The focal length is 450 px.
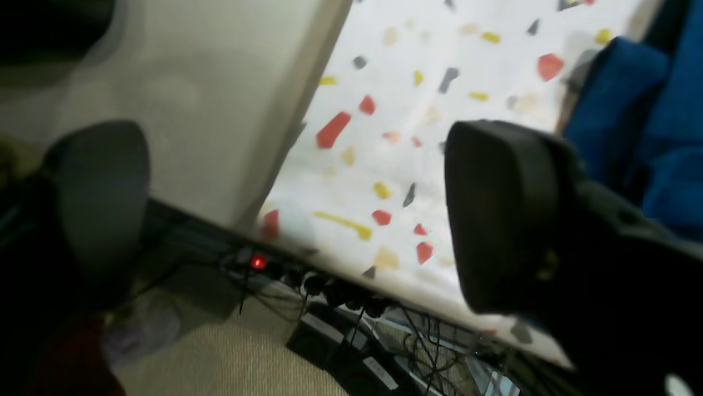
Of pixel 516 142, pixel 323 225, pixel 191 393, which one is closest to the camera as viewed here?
pixel 516 142

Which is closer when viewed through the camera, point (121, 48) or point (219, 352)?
point (121, 48)

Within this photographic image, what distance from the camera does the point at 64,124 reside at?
0.220 meters

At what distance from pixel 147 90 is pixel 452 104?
0.512ft

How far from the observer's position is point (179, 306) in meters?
0.996

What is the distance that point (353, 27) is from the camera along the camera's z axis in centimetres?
21.4

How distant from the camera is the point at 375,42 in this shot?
0.715 ft

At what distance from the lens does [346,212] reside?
8.35 inches

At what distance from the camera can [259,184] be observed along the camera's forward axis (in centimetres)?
22.5

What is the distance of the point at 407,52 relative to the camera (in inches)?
8.79

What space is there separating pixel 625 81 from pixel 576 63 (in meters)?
0.024

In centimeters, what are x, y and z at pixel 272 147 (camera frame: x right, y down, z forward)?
(-4.1, -2.6, 22.6)

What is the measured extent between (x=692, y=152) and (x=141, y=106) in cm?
26.1

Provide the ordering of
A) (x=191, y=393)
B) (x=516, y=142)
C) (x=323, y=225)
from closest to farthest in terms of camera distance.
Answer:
1. (x=516, y=142)
2. (x=323, y=225)
3. (x=191, y=393)

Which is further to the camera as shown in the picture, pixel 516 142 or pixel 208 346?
pixel 208 346

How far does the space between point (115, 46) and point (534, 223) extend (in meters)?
0.228

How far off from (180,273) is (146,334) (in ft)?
0.478

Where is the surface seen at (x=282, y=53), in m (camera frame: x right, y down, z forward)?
(-0.036, -0.074, 0.227)

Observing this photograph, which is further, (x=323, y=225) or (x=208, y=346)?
(x=208, y=346)

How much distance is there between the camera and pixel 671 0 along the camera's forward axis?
23.1cm

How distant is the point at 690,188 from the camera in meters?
0.216

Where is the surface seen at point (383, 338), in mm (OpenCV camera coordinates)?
(65, 298, 994)

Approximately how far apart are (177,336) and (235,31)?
92.2 centimetres
